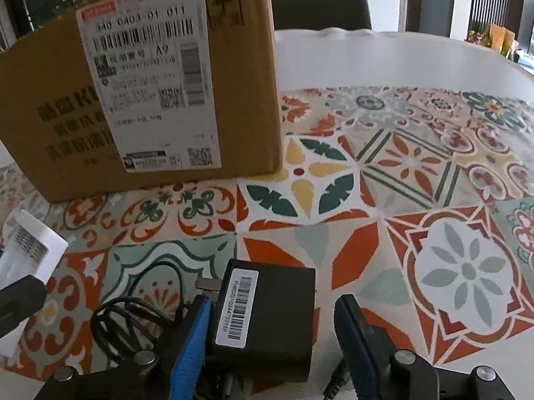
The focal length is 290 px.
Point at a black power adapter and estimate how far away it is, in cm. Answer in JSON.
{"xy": [264, 320], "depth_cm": 11.2}
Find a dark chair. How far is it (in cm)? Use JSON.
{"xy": [321, 6], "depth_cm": 56.7}
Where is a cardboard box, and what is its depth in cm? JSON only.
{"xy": [147, 93], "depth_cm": 14.8}
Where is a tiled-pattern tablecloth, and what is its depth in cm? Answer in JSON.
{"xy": [457, 186], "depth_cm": 18.8}
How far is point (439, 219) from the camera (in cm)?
17.1
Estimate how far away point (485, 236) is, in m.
0.16
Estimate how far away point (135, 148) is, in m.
0.18
